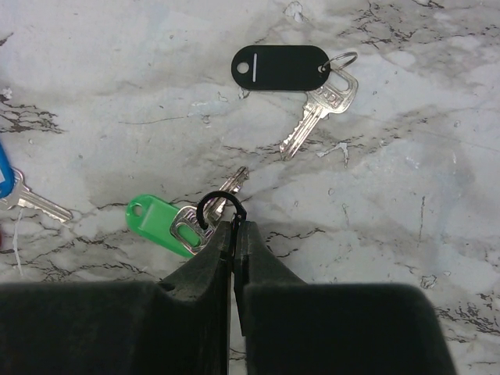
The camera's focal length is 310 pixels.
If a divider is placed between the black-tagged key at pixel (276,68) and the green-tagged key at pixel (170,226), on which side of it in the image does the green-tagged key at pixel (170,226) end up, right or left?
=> left
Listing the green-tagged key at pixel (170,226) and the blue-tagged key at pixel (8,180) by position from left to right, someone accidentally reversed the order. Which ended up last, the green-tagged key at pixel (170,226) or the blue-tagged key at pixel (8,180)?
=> the blue-tagged key
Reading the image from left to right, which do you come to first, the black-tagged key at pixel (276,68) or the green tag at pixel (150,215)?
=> the green tag
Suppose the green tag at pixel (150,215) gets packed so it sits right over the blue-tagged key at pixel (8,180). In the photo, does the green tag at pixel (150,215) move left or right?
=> left
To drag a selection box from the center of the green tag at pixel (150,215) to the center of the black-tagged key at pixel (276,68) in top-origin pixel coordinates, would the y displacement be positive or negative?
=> negative
